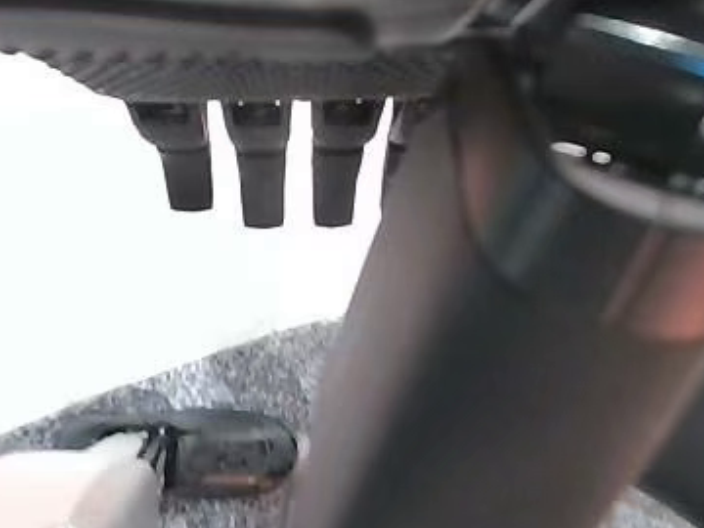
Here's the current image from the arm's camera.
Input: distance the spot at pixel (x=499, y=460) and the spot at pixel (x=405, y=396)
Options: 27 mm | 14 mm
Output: 14 mm
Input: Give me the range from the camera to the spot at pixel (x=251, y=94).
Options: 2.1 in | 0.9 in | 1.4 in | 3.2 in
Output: 3.2 in
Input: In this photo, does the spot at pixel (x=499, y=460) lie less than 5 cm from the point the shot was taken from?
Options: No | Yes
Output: No
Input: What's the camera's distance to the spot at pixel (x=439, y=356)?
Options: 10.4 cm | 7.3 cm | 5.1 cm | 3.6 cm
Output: 7.3 cm
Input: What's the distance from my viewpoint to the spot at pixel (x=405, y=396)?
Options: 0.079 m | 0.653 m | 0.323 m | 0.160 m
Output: 0.079 m
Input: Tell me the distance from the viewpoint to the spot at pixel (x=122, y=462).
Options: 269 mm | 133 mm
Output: 269 mm
